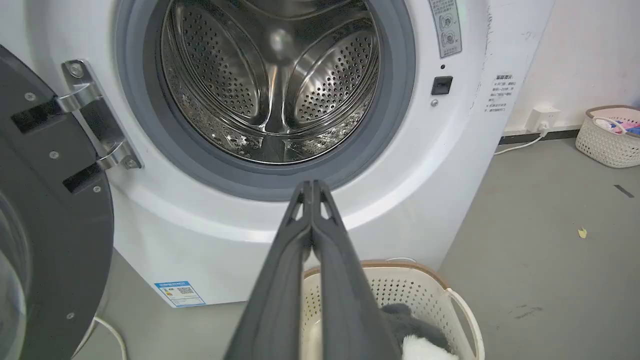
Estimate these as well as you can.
### How far is pixel 512,232 from me, looking through this camera?
A: 0.68 metres B: 0.39 metres
A: 0.68 metres

### Depth of pixel 194,105 from the viewer?
A: 0.41 metres B: 0.69 metres
A: 0.41 metres

### Distance between pixel 401,317 and pixel 526,25 please
A: 0.47 metres B: 1.63 metres C: 0.25 metres D: 0.88 metres
A: 0.47 metres

### How far are pixel 561,237 and pixel 512,232 from each other?
A: 0.20 metres B: 0.13 metres
B: 0.13 metres

### In this picture, how far from the camera is pixel 411,31?
A: 0.13 metres B: 0.26 metres C: 0.49 metres
B: 0.26 metres

### How far does pixel 194,105 sit from pixel 411,31?
A: 1.41 metres B: 0.70 metres C: 0.34 metres
C: 0.34 metres

### How far into the scene is pixel 526,25, counting from the camera?
A: 0.34 metres B: 0.48 metres C: 0.24 metres
C: 0.24 metres

### Is pixel 178,345 farther from the camera than pixel 561,237, or is it the other way around?
A: pixel 561,237 B: pixel 178,345
A: pixel 561,237

